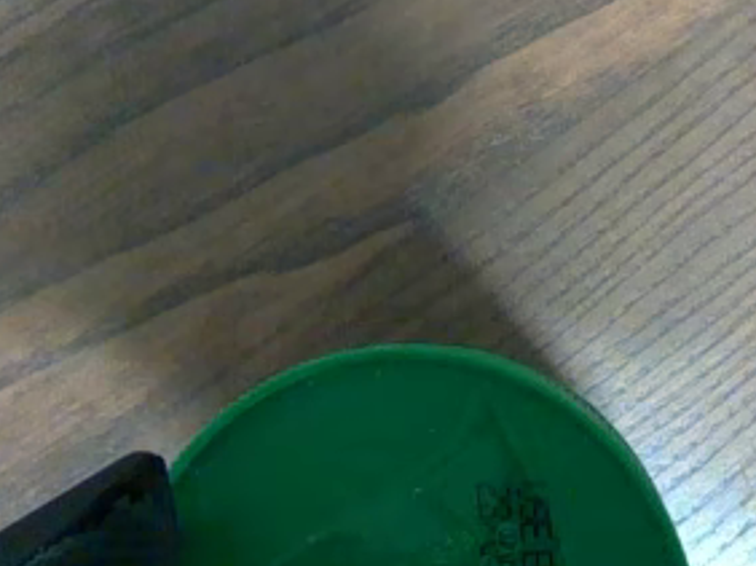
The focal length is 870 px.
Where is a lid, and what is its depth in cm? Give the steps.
Position in the image: (427, 529)
Edges: (178, 513), (663, 513)
Size in the image = 663 − 178 = 485 px
True size ≈ 5.6 cm
Depth = focal length × true size / size in the image = 870 × 5.6 / 485 = 10.0 cm
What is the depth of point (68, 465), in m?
0.17
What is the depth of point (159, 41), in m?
0.18
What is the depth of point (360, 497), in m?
0.10
